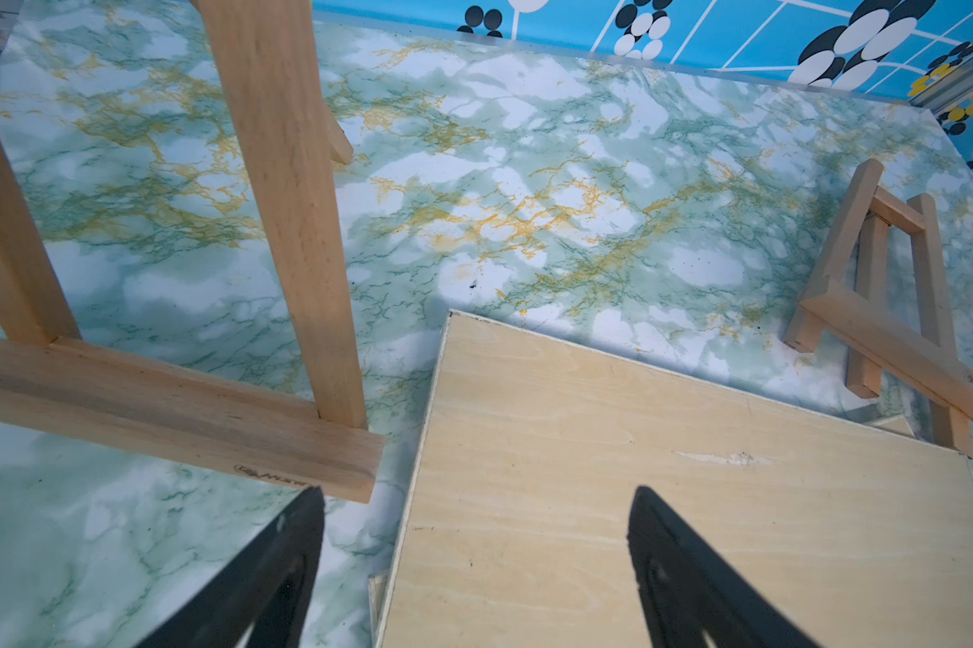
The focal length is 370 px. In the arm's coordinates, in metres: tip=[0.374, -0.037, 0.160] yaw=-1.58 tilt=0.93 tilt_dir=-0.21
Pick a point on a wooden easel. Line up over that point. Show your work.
Wooden easel: at (42, 381)
Where the gripper would land: (413, 493)
Offset right in the picture ≈ -0.167 m
Offset up in the picture ≈ 0.044 m
Picture right, in the arm's axes = (cos(yaw), sin(yaw)) = (cos(-1.58), sin(-1.58)) = (-0.009, -1.000)
Picture up, in the arm's axes = (-sin(yaw), cos(yaw)) = (1.000, -0.009)
Move = offset right × picture right + offset up × picture up = -0.167 × (-0.009, -1.000) + 0.044 × (1.000, -0.009) = (0.046, 0.167) m
Goal = tip + move = (0.374, -0.037) + (0.046, 0.167) = (0.420, 0.130) m
Distance to move = √(0.046² + 0.167²) = 0.173 m
Already lined up (within 0.02 m)? 0.173 ≥ 0.02, so no
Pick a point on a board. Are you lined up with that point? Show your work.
Board: at (838, 509)
Where the gripper would land: (413, 493)
Offset right in the picture ≈ 0.317 m
Offset up in the picture ≈ -0.015 m
Picture right, in the arm's axes = (cos(yaw), sin(yaw)) = (cos(-1.58), sin(-1.58)) = (-0.009, -1.000)
Picture up, in the arm's axes = (-sin(yaw), cos(yaw)) = (1.000, -0.009)
Move = offset right × picture right + offset up × picture up = 0.317 × (-0.009, -1.000) + (-0.015) × (1.000, -0.009) = (-0.018, -0.317) m
Goal = tip + move = (0.374, -0.037) + (-0.018, -0.317) = (0.356, -0.354) m
Distance to move = √((-0.018)² + (-0.317)²) = 0.318 m
Lined up (within 0.02 m)? 0.318 ≥ 0.02, so no
